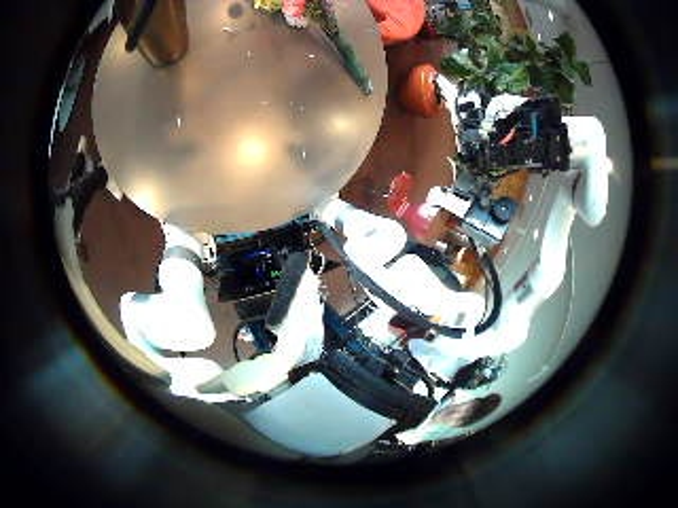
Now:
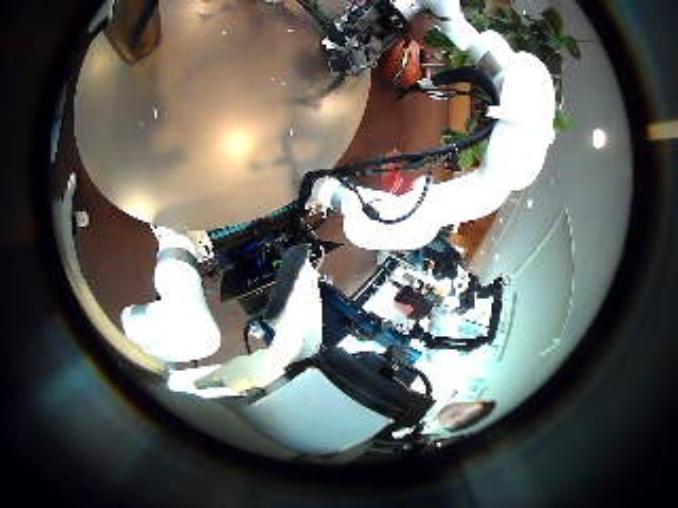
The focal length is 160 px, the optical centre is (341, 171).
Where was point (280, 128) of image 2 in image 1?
[295, 145]
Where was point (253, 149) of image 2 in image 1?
[267, 162]
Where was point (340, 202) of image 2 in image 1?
[343, 224]
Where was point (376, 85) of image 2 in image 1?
[390, 109]
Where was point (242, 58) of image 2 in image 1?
[265, 75]
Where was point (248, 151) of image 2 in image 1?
[262, 164]
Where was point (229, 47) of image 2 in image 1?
[253, 64]
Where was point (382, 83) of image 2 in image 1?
[397, 107]
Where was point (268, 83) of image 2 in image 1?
[286, 104]
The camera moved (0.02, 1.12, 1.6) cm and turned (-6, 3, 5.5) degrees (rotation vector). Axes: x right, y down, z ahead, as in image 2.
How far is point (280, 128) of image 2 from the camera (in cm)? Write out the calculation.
Same point in image 1: (295, 145)
Lens distortion: small
With the camera's turn undone = (295, 145) rotated by (6, -3, -5.5) degrees = (281, 132)
Disparity in y = 132 - 128 = 4 px, too small to triangulate
Depth ~ 35.5 cm
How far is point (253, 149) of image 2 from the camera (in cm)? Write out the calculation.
Same point in image 1: (267, 162)
Lens distortion: too large to triangulate
Depth ~ 31.9 cm
